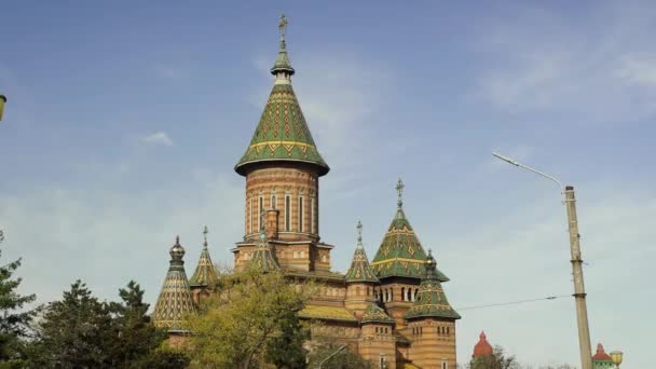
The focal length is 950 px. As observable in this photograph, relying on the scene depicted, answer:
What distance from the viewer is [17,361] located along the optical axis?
3303 cm

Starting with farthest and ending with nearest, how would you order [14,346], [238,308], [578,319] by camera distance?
[238,308] > [14,346] > [578,319]

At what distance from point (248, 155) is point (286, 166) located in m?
3.13

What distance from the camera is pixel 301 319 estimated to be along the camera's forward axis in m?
59.3

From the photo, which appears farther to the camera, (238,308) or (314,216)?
(314,216)

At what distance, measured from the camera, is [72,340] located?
4278 cm

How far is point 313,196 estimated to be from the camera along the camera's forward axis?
235 ft

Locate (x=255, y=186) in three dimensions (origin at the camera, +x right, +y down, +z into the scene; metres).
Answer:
(-5.51, 0.12, 71.56)

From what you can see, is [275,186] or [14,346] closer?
[14,346]

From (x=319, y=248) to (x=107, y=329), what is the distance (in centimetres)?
2742

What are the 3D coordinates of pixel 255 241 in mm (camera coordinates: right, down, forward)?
(-5382, 4186, 69938)

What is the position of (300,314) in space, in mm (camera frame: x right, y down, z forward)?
(-1857, 8775, 63875)

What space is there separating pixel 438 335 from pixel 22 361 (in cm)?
4147

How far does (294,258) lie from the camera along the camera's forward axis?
68.8 meters

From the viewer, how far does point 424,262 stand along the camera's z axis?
2990 inches

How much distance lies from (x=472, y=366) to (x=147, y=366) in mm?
41492

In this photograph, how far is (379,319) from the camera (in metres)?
65.7

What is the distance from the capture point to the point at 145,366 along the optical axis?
43.1 m

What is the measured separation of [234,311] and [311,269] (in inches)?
968

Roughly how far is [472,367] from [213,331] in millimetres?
38542

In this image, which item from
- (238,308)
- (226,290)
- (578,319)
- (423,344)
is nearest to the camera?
(578,319)

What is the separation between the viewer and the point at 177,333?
206ft
